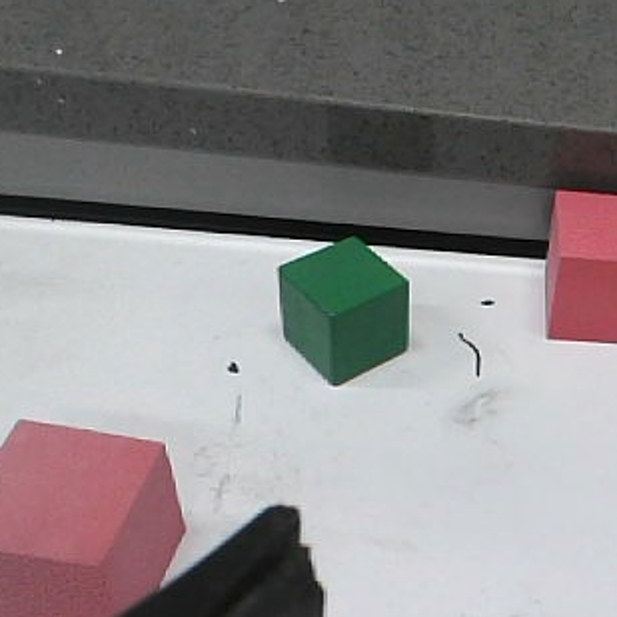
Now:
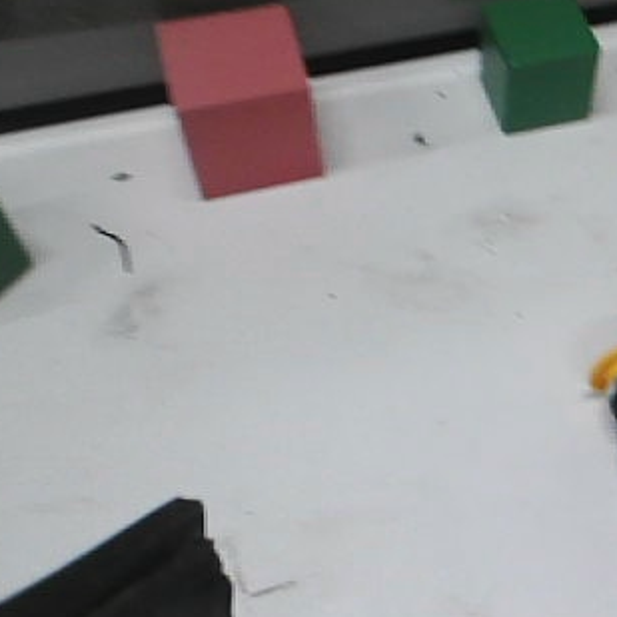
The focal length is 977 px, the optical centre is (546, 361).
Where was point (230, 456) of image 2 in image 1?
[529, 548]
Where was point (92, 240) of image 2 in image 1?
[455, 344]
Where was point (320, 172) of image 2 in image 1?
out of view
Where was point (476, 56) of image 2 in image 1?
out of view
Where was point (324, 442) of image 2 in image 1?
[611, 561]
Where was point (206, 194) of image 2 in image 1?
[550, 334]
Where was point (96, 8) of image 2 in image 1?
[517, 170]
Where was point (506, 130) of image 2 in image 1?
out of view
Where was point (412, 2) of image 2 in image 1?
out of view
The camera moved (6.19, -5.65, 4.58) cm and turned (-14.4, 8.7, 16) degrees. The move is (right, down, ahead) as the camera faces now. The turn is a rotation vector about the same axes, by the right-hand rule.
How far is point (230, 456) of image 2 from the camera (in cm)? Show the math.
In image 1: (529, 548)
Lens distortion: small
With the camera's turn undone = (529, 548) rotated by (14.4, -8.7, -16) degrees = (400, 322)
Parallax in x = 400 - 230 = 170 px
Pixels from centre = 400 - 546 = -146 px
Depth = (focal length * move right - pixels from centre * move ahead) / parallax = (977 * 6.19 - (-146) * 4.58) / 170 = (6047.63 - (-668.68)) / 170 = 6716.31 / 170 = 39.5 cm
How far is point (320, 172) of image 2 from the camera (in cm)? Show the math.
In image 1: out of view, so can't triangulate
Estimated depth ~ 48.4 cm
